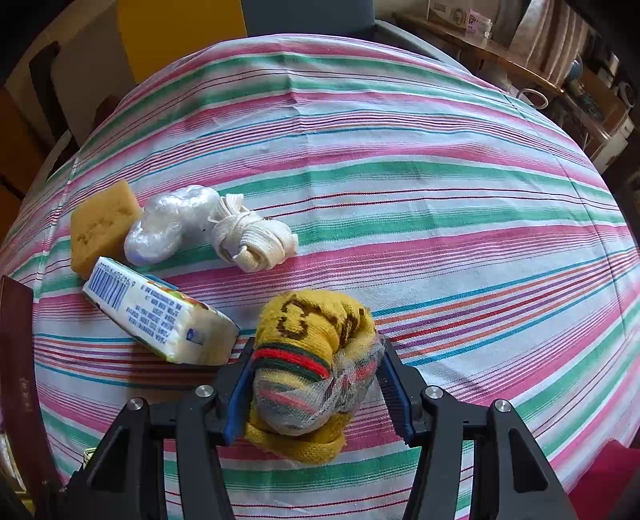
(1) Which is nearest the camera out of the spot at pixel (475, 199) and the spot at pixel (266, 136)?
Solution: the spot at pixel (475, 199)
(2) Quick one: depth of the spot at pixel (227, 84) (cm)?
Solution: 18.4 centimeters
(3) Compare the spot at pixel (457, 197) with the spot at pixel (233, 237): which one is closer to the camera?
Solution: the spot at pixel (233, 237)
